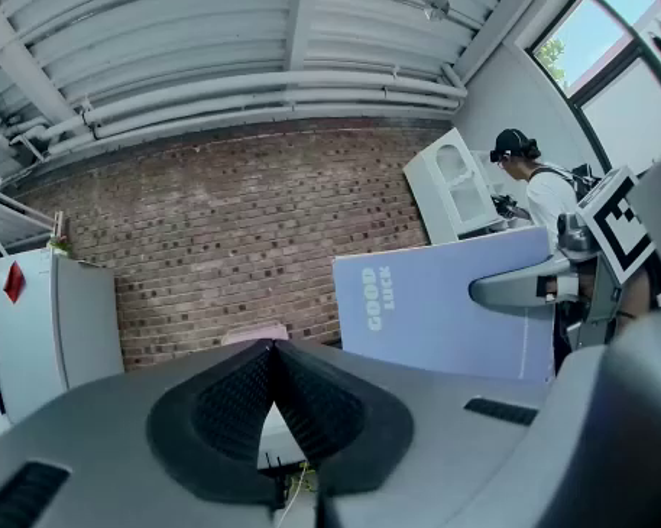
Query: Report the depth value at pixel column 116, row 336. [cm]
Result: 90.6 cm
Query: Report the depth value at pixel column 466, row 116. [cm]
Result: 198.3 cm
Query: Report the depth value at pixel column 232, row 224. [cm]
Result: 131.1 cm
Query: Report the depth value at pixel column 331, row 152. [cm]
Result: 163.4 cm
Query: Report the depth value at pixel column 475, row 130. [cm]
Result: 197.5 cm
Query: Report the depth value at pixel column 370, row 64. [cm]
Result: 157.6 cm
